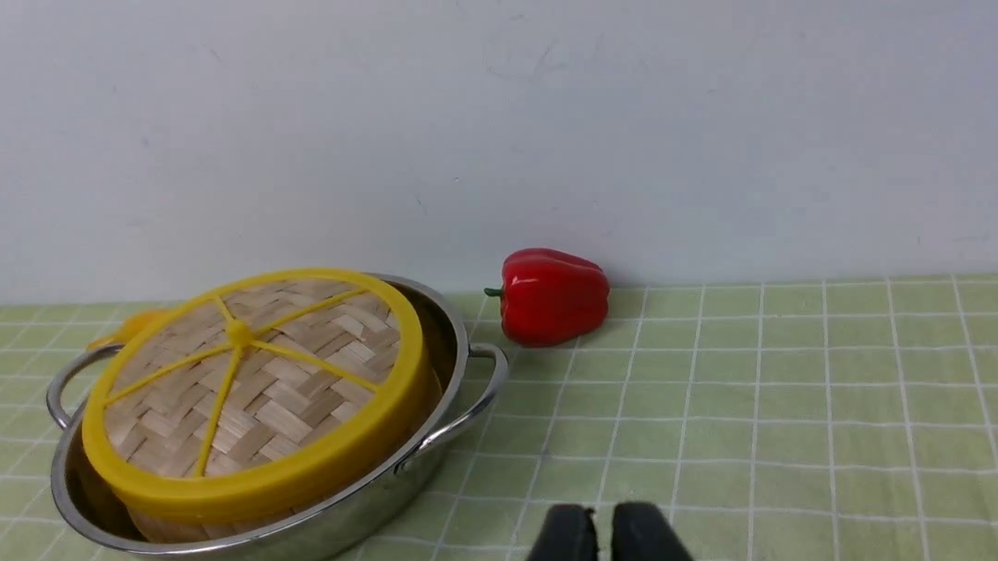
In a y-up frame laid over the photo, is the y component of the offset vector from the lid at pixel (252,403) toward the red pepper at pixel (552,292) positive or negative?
positive
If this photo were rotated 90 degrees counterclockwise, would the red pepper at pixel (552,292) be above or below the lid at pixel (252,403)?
above
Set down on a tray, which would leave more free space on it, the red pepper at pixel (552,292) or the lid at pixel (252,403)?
the red pepper
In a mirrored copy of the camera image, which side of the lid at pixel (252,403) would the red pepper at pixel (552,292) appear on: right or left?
left
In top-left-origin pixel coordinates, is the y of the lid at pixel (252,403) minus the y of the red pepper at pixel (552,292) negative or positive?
positive
